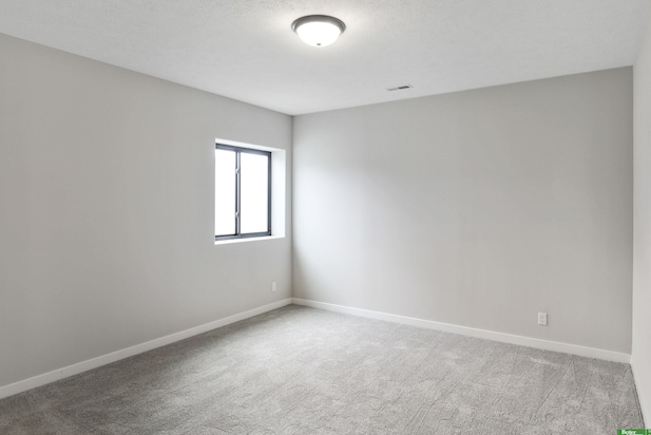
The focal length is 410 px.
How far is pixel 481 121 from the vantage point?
4.09 m

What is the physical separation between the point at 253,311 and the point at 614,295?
365 cm

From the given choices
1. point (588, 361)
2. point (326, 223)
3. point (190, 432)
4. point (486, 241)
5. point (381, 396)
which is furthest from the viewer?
point (326, 223)

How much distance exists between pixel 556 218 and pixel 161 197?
3666 mm

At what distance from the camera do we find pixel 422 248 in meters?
4.48

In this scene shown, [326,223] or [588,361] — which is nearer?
[588,361]

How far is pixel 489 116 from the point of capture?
404 centimetres

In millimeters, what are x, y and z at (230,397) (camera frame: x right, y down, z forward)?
(-664, 1259, 2877)

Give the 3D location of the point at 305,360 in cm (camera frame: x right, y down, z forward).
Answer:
(-17, 124, 354)

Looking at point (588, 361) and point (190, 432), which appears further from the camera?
point (588, 361)

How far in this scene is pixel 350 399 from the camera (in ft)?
9.30

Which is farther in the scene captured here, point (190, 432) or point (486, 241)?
point (486, 241)

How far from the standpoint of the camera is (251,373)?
10.8 feet

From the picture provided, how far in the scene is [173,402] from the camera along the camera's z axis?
2.79m

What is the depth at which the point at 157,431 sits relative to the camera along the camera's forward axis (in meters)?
2.44

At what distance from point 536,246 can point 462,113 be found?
150 centimetres

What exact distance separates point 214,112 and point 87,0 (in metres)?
2.03

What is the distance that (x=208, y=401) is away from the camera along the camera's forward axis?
9.21ft

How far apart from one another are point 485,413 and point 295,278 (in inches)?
128

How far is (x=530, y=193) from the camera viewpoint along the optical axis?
12.6ft

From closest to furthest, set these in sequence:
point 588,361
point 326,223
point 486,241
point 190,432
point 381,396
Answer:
point 190,432
point 381,396
point 588,361
point 486,241
point 326,223

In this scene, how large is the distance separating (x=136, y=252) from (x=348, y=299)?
8.21 ft

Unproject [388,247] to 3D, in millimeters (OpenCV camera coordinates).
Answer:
(731, 347, 4719)
